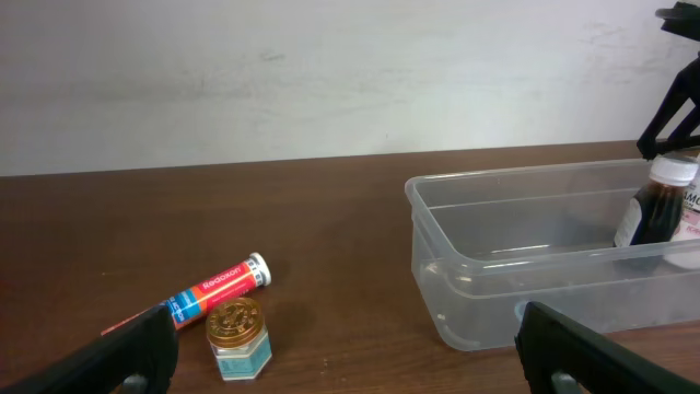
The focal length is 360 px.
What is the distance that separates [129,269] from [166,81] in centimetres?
30.3

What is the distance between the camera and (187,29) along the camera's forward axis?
50.5 cm

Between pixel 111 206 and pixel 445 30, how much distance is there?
555mm

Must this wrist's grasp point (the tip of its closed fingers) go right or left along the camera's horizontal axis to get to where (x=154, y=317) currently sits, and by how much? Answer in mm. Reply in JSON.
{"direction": "left", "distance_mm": 47}

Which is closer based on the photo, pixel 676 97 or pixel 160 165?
pixel 676 97

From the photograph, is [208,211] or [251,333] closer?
[251,333]

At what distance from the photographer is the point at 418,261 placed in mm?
319

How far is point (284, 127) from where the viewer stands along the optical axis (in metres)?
0.593

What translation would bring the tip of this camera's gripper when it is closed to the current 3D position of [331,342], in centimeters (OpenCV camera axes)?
(-1.5, 8.6, 19.8)

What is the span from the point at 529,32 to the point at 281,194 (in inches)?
18.39

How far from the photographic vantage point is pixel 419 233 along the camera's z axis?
29.0 cm

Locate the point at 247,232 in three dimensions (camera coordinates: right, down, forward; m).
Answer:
(-0.126, 0.042, 0.432)

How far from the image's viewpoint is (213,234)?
1.406 ft

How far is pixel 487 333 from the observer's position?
0.265 meters

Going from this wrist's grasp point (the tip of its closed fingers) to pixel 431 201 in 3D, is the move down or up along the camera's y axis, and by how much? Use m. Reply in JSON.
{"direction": "up", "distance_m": 0.030}

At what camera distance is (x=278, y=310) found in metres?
0.324

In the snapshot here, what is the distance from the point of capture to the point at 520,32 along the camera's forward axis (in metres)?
0.560

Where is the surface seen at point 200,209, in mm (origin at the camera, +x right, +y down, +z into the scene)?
(-204, 16, 480)

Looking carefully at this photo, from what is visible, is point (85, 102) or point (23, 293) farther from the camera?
point (85, 102)

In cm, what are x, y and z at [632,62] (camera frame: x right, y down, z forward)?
(48.5, -23.3, 60.6)

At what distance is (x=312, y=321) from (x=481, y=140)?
48.0cm

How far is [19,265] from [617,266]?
566 millimetres

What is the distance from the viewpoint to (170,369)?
0.092 m

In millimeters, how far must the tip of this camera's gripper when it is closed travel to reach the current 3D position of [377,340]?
217

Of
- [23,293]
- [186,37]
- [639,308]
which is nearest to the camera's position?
[639,308]

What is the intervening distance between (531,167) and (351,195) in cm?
24.1

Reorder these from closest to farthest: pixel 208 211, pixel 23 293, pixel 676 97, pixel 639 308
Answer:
pixel 639 308 < pixel 676 97 < pixel 23 293 < pixel 208 211
